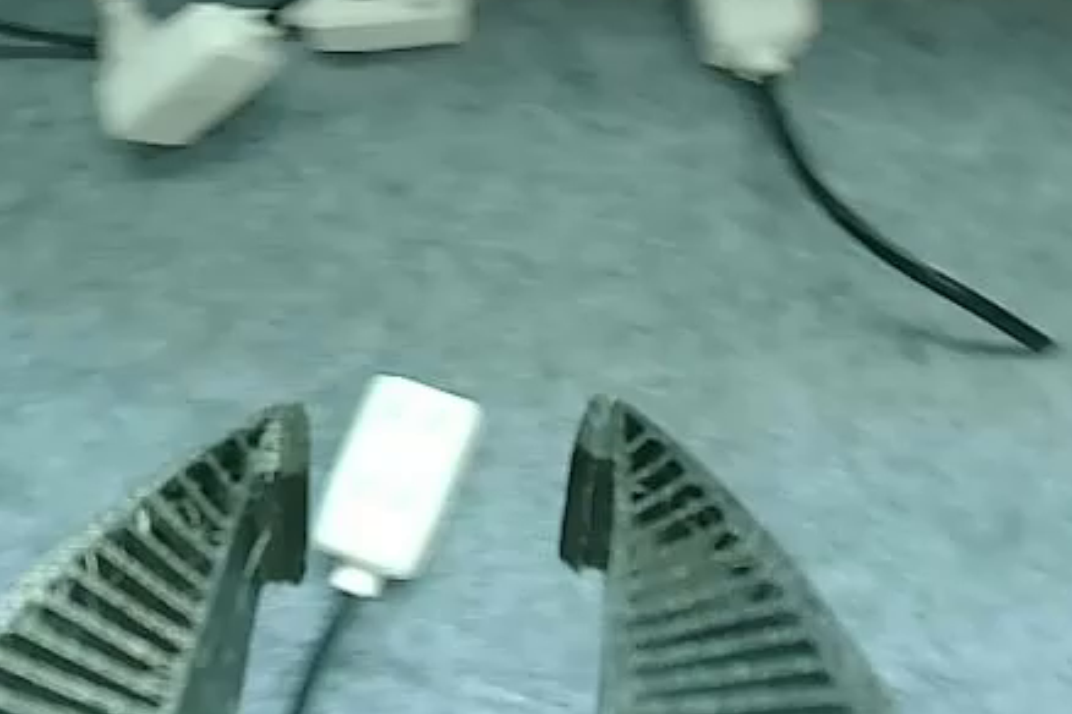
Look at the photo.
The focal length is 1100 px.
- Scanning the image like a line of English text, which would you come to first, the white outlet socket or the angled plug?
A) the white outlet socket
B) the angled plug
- B)
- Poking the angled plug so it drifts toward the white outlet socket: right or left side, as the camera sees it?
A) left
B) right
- A)
